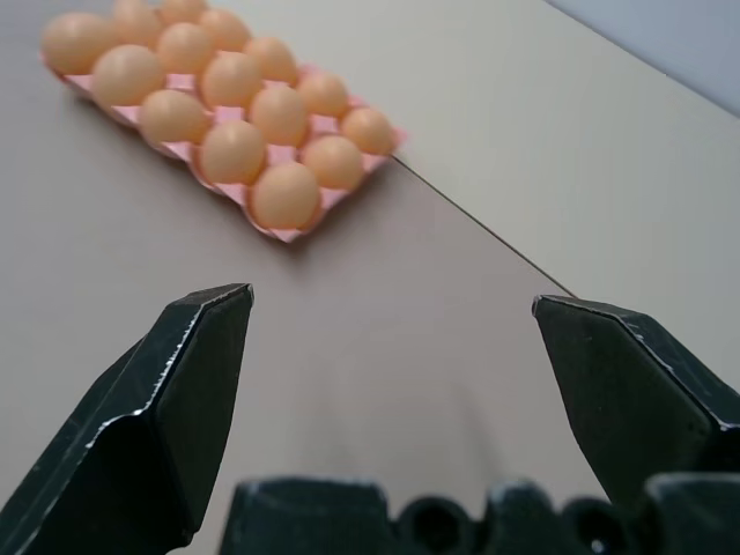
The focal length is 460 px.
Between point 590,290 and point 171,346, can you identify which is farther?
point 590,290

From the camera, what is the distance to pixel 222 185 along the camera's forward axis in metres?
0.281

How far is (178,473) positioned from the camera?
63mm

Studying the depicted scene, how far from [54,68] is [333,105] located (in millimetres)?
190

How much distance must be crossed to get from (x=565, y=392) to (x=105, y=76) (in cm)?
32.3

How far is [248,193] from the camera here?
280 mm

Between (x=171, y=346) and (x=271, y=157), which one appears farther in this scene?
(x=271, y=157)

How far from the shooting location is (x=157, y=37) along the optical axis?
33.8 cm

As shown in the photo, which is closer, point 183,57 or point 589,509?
point 589,509

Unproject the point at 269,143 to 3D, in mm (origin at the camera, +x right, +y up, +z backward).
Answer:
(-62, 88, -305)

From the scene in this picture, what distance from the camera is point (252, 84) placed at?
0.313 meters

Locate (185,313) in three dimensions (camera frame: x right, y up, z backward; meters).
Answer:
(-0.028, -0.006, -0.071)

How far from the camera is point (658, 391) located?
0.064 metres

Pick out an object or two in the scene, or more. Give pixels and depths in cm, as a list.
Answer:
- carton (83, 83): 30.4 cm

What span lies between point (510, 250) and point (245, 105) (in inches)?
8.35

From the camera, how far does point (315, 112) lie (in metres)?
0.322

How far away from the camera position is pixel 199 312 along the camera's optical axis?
0.072 meters

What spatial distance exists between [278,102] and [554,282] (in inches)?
8.93
